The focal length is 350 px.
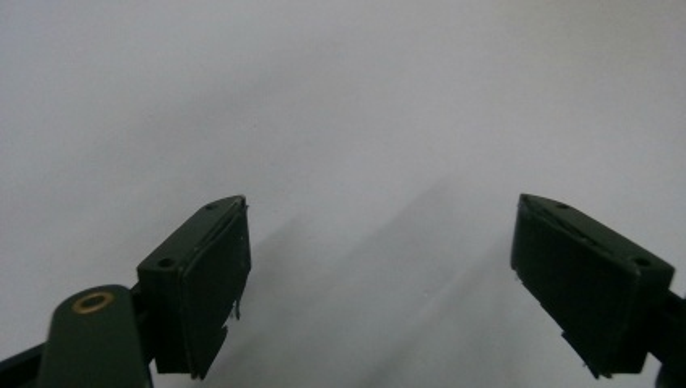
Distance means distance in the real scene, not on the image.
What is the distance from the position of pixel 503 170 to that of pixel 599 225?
63 millimetres

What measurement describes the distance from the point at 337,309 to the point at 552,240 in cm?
6.6

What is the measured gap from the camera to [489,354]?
0.111 metres

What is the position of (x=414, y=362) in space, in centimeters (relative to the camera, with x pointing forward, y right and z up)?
(10.9, 2.2, -5.3)

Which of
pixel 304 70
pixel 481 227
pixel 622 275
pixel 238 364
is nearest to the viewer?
pixel 622 275

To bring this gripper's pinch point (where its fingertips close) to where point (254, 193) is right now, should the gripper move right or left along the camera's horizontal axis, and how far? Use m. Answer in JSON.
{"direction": "left", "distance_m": 0.042}

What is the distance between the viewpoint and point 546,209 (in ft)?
0.278

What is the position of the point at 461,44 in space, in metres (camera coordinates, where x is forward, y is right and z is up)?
(0.161, 0.054, 0.069)

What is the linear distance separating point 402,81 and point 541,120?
61mm

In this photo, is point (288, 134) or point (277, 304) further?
point (288, 134)

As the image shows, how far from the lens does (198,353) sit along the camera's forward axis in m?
0.065

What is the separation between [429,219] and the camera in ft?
0.417

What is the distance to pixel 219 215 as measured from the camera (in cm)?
7.8

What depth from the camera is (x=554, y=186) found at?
5.32 inches

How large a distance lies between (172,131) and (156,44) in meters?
0.046

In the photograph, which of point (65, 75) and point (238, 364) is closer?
point (238, 364)

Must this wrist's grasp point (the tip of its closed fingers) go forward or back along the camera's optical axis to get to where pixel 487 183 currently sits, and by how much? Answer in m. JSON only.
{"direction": "forward", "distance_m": 0.021}

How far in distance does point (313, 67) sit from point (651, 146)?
145 millimetres

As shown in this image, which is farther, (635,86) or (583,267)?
(635,86)

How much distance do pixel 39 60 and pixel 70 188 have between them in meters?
0.063

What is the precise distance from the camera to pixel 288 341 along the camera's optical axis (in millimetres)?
109

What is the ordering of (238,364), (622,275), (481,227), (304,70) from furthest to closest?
(304,70)
(481,227)
(238,364)
(622,275)

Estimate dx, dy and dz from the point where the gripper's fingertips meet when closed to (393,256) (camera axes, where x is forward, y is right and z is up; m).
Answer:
(0.008, 0.008, -0.014)

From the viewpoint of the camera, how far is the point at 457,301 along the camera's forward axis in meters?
0.117

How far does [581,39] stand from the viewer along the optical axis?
166mm

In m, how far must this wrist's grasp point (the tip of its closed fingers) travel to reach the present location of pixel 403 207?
0.020

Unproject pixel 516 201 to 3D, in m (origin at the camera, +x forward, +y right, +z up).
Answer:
(0.132, 0.065, -0.003)
